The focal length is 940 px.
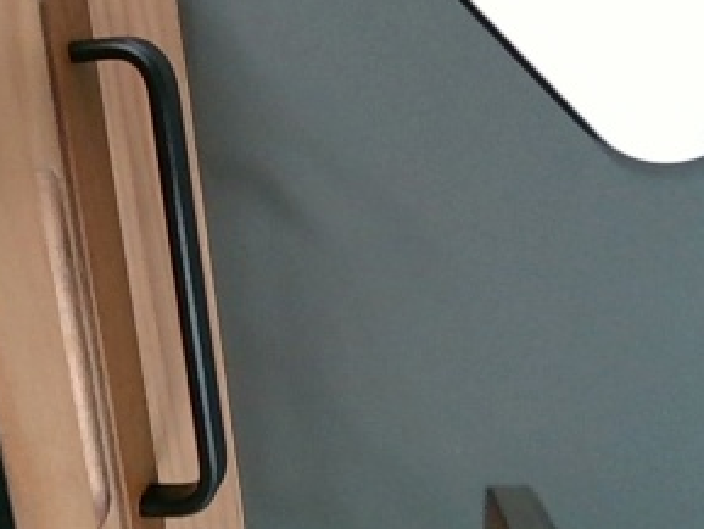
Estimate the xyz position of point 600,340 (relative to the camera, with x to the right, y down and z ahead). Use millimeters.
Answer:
(110, 33, 439)

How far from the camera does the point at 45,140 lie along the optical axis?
0.282 meters

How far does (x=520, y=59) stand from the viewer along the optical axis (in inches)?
15.94

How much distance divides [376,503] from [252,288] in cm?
12.5

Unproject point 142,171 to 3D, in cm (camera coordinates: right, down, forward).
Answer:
(-8.3, -3.6, 36.1)

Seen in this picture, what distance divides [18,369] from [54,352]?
23 millimetres

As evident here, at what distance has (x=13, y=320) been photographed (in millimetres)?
256

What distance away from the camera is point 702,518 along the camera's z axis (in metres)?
0.457

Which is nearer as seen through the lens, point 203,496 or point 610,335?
point 203,496

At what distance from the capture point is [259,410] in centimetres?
47.7

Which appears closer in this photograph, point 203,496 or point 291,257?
point 203,496

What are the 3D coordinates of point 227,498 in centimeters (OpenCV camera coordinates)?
(-6.1, 11.1, 45.7)

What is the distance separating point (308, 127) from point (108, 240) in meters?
0.135

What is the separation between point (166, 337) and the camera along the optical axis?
379 millimetres

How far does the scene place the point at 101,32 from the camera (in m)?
0.328

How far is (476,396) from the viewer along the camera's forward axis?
1.496ft

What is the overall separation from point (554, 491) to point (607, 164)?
15.9 centimetres

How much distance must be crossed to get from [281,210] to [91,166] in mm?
142

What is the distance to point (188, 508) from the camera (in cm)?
33.6

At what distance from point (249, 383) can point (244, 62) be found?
16.0cm
